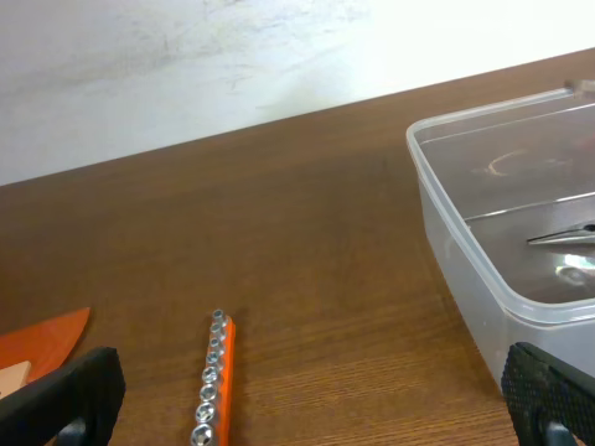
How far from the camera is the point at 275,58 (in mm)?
577

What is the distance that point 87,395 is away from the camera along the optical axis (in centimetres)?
8.3

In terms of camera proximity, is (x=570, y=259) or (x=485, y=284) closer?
(x=485, y=284)

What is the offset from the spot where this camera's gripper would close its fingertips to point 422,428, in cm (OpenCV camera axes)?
(6.8, 8.4, 13.2)

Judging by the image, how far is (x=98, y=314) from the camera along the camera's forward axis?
1.214 ft

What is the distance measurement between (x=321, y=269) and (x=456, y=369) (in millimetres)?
137

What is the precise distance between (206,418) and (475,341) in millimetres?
179

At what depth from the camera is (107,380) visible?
0.297 ft

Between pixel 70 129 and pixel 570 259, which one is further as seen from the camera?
pixel 70 129

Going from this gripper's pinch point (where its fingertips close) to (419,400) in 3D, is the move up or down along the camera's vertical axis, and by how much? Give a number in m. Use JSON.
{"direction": "down", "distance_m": 0.074}

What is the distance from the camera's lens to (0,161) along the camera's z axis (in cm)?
65.7

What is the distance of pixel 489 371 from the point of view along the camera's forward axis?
0.242 metres

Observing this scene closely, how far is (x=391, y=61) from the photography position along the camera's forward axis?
0.578m

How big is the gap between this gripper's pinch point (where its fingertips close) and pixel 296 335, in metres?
0.210

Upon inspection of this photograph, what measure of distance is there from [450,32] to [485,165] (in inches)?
13.27

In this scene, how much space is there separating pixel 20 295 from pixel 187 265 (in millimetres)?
182

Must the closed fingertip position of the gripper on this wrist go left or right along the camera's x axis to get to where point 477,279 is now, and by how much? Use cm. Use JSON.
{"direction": "right", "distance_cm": 8.3}

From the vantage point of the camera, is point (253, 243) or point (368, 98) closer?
point (253, 243)

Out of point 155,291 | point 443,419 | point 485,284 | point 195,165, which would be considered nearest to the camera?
point 485,284

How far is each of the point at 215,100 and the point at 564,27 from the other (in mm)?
515

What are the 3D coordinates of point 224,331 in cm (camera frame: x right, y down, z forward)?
(-5.4, 8.1, 30.2)

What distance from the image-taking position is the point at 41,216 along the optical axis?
1.815 ft

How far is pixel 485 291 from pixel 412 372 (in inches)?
3.75

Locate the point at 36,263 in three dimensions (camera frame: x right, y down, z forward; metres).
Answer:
(-0.293, 0.045, 0.464)

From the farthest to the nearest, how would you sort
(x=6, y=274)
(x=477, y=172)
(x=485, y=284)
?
(x=6, y=274)
(x=477, y=172)
(x=485, y=284)

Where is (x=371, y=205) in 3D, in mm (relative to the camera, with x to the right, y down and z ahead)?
(74, -18, 401)

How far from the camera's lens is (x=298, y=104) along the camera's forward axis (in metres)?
0.615
